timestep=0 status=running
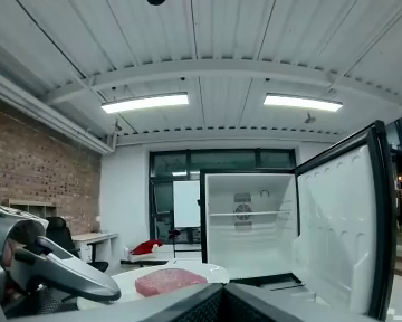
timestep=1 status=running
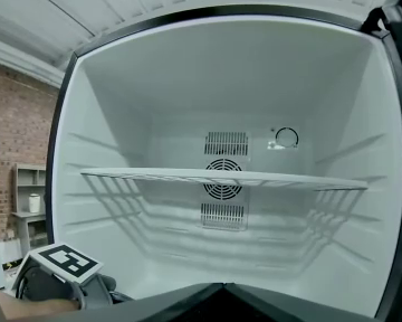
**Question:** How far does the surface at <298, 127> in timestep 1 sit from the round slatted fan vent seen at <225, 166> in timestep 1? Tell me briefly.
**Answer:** About 0.17 meters apart.

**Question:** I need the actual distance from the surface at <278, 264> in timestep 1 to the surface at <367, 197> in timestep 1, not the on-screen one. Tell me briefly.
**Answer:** 0.23 meters or so.

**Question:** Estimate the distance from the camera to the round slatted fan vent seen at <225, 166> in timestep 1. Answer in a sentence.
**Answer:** The round slatted fan vent seen at <225, 166> in timestep 1 sits about 0.33 meters away.

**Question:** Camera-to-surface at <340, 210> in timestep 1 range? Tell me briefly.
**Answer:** About 0.17 meters from the camera.

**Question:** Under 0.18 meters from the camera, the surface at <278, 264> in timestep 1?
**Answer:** No.

